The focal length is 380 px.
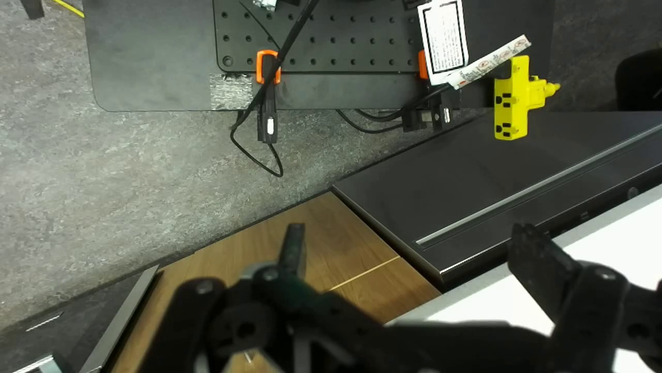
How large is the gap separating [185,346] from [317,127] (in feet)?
3.940

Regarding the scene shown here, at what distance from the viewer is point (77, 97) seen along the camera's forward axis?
1.114 metres

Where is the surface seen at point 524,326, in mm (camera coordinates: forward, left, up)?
(482, -243, -176)

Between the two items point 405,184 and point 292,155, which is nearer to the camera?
point 405,184

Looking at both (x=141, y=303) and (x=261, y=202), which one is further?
(x=261, y=202)

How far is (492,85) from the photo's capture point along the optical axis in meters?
0.524

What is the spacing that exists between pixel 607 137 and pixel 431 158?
0.396 meters

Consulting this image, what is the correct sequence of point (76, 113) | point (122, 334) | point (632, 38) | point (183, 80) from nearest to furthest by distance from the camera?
point (183, 80)
point (122, 334)
point (76, 113)
point (632, 38)

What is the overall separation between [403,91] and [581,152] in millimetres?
415

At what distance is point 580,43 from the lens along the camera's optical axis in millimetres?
1431

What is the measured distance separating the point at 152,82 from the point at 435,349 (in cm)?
45.7

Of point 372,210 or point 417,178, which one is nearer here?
point 372,210

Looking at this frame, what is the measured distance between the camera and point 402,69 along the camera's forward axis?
0.496 meters

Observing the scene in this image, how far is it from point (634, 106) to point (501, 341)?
180.7 centimetres

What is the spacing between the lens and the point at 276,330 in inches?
4.50

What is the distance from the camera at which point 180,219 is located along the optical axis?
1.233 m

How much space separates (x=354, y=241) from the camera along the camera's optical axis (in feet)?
2.541

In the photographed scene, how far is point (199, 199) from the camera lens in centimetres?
123.3

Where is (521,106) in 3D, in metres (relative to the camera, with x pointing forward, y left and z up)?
(0.500, -0.248, 0.106)

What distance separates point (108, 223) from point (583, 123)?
1330 mm

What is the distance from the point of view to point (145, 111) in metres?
0.448

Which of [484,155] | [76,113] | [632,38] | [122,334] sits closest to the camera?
[122,334]

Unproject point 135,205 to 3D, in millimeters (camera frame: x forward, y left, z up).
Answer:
(1200, 622, -58)
